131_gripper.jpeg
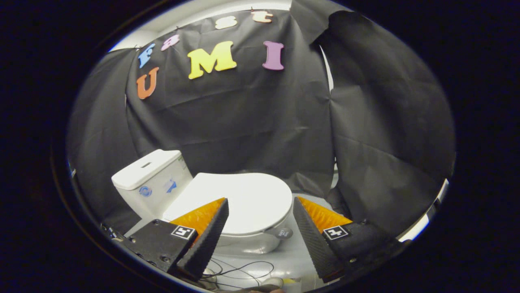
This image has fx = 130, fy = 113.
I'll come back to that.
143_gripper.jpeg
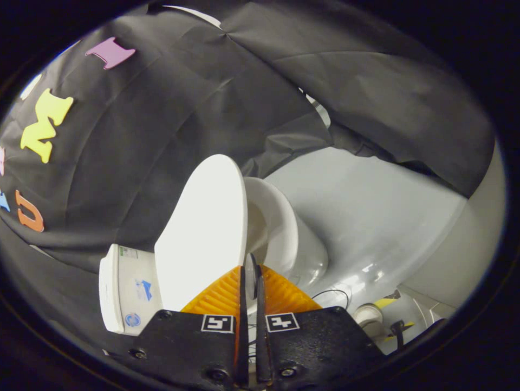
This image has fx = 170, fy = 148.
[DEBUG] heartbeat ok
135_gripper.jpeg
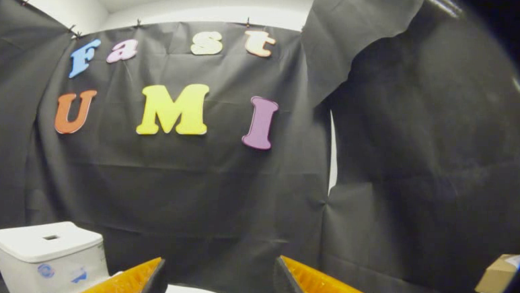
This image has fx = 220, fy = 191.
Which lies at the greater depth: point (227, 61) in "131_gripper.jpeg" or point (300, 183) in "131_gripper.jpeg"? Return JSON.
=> {"value": "point (300, 183) in \"131_gripper.jpeg\""}
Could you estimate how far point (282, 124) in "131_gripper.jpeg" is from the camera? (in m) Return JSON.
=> {"value_m": 0.948}
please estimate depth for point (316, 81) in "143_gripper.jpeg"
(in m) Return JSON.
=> {"value_m": 0.402}
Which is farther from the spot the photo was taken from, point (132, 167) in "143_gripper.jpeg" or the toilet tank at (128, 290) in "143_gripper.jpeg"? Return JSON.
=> {"value": "point (132, 167) in \"143_gripper.jpeg\""}
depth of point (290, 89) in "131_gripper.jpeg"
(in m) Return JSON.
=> {"value_m": 0.829}
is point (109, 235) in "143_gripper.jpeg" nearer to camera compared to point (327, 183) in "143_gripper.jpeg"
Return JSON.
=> {"value": false}
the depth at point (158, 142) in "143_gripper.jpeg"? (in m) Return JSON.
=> {"value_m": 0.684}
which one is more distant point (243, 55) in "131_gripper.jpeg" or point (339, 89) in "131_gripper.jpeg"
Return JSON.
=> {"value": "point (243, 55) in \"131_gripper.jpeg\""}
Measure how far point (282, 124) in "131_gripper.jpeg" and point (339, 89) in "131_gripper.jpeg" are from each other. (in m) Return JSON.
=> {"value_m": 0.506}
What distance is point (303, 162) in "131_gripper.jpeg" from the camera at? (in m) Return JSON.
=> {"value_m": 0.968}
